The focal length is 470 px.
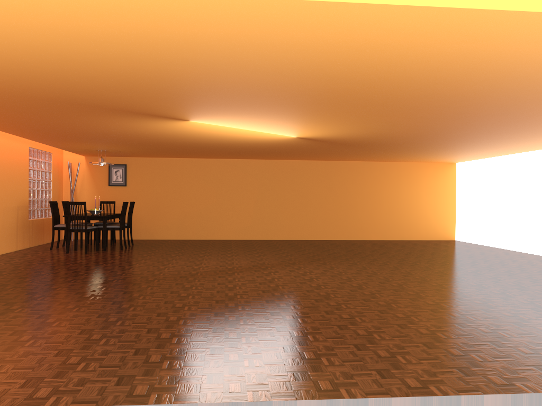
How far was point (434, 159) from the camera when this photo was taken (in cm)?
966

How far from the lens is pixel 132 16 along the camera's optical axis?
220 centimetres

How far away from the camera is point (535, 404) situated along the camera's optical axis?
2114 mm

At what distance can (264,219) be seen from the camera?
32.8 feet

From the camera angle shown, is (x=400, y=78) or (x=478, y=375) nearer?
(x=478, y=375)

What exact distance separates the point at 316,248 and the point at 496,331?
5328 mm

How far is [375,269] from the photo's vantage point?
19.1 feet

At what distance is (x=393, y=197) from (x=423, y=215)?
79 centimetres

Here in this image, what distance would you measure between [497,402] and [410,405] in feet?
1.32

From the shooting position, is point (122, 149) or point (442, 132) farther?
point (122, 149)

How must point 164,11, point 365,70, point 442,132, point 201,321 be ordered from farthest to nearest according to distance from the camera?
1. point 442,132
2. point 201,321
3. point 365,70
4. point 164,11

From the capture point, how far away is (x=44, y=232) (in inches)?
340

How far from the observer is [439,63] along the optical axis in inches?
114

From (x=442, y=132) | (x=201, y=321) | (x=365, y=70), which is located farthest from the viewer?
(x=442, y=132)

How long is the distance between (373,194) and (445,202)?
163 centimetres

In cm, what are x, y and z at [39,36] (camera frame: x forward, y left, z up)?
(249, 123, 88)

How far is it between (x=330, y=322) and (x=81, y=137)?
486 centimetres

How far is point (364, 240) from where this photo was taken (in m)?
10.0

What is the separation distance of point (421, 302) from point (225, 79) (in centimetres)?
244

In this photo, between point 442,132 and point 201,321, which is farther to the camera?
point 442,132

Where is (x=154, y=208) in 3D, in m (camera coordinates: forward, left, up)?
(9.80, 2.43, -0.12)

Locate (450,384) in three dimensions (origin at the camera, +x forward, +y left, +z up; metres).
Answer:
(2.21, -0.85, -0.85)

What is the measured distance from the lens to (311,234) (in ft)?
33.2
